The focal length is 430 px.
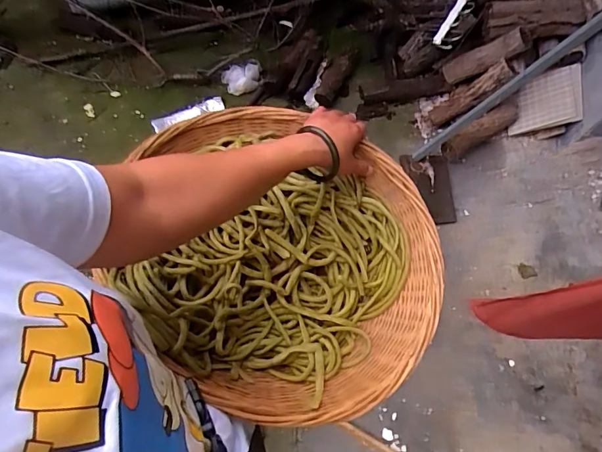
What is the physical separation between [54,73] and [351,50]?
139.6 centimetres

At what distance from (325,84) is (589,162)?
3.598 feet

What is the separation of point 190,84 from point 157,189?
5.863 ft

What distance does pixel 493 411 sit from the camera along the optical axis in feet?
4.50

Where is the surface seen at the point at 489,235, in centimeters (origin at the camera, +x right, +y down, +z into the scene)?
(70.9, 3.6, 163.7)

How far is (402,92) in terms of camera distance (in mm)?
1816

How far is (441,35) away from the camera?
5.721 feet

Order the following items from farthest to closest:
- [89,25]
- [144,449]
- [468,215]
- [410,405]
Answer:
[89,25] → [468,215] → [410,405] → [144,449]

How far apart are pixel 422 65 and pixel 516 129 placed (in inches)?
18.48

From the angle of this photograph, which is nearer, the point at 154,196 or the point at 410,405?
the point at 154,196

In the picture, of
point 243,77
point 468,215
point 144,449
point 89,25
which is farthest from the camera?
point 89,25

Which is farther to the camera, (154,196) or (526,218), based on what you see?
(526,218)

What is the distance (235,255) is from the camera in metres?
0.60

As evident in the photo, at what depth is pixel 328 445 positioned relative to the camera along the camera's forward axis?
4.381ft

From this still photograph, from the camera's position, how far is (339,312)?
0.60m

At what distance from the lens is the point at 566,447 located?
133.2 cm

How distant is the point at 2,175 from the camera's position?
268 mm

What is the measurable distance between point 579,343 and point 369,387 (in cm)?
128.8

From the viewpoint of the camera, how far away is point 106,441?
223 millimetres

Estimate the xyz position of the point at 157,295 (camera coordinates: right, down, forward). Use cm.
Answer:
(-16.9, 8.2, 51.0)

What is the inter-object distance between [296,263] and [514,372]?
113.8 centimetres

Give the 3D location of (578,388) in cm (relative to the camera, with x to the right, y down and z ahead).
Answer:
(90.0, 52.9, 141.2)

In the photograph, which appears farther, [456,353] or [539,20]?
[539,20]
